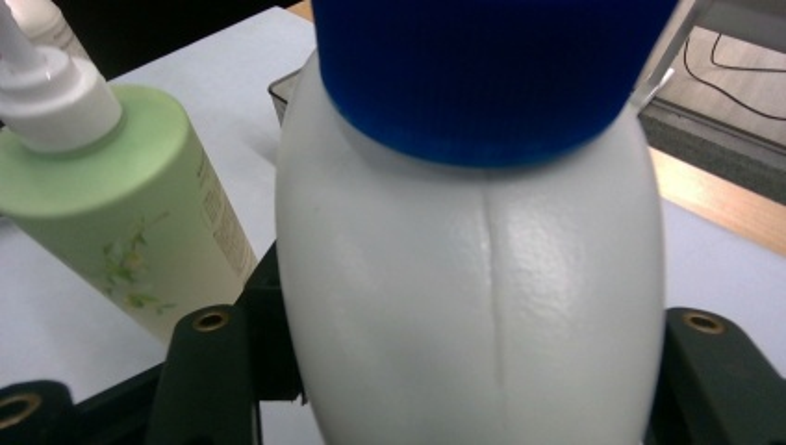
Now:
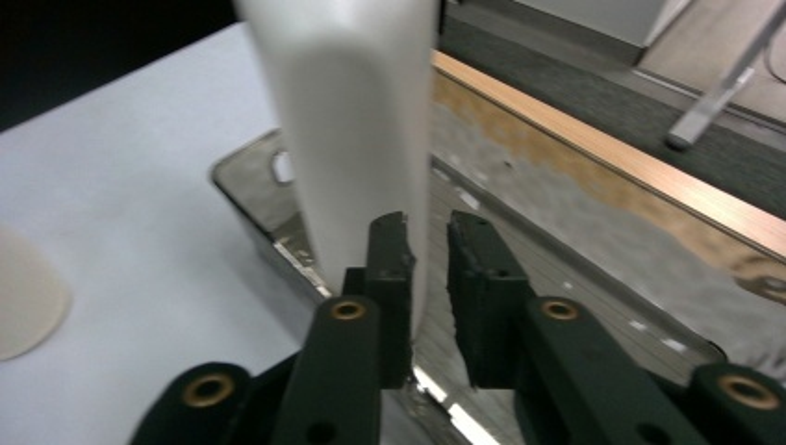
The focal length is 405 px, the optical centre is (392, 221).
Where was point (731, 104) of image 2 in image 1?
[657, 98]
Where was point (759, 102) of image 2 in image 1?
[681, 97]
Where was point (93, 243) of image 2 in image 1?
hidden
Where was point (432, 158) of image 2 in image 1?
hidden
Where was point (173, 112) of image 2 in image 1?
[215, 74]
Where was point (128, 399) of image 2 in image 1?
hidden
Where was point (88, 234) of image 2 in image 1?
hidden
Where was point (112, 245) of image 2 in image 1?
hidden
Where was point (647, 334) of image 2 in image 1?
hidden
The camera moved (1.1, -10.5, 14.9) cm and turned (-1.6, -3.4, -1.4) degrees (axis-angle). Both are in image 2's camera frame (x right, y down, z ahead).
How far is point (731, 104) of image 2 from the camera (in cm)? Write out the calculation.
Same point in image 1: (657, 98)
Lens distortion: small
Corrected for the turn = (657, 98) rotated by (1.6, 3.4, 1.4) degrees = (699, 87)
Disparity in x = 699 - 731 = -32 px
Pixels from centre = 699 - 392 = 307 px
Depth = (focal length * move right - pixels from centre * move ahead) / disparity = (405 * 1.1 - 307 * 14.9) / (-32) = (445.5 - 4574.3) / (-32) = -4128.8 / (-32) = 129.0 cm
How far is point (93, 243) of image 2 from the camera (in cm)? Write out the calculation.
Same point in image 1: hidden, so can't triangulate
Depth by eye ~ 28.2 cm
